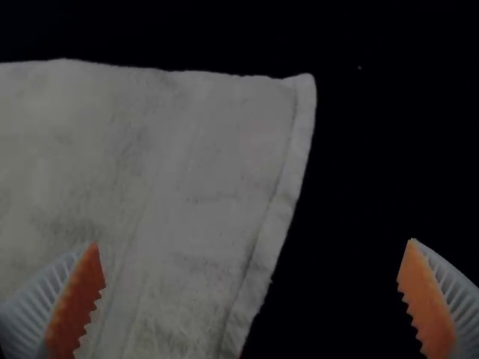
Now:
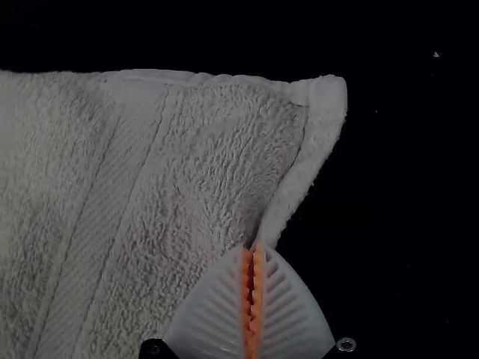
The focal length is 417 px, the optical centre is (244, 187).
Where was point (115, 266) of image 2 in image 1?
[196, 162]
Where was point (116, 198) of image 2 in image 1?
[194, 130]
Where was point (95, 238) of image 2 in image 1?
[182, 150]
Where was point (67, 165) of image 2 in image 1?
[160, 114]
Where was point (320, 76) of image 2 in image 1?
[300, 75]
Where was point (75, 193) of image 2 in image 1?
[167, 128]
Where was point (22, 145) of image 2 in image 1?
[124, 102]
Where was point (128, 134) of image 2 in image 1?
[198, 99]
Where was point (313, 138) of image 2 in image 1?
[297, 103]
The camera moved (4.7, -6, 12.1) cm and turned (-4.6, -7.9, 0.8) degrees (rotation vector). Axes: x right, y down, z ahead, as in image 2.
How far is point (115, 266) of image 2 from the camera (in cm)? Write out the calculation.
Match in image 1: (196, 162)
Lens distortion: too large to triangulate
Depth ≈ 12.7 cm
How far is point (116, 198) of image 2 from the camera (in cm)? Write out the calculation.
Match in image 1: (194, 130)
Lens distortion: too large to triangulate
Depth ≈ 13.6 cm
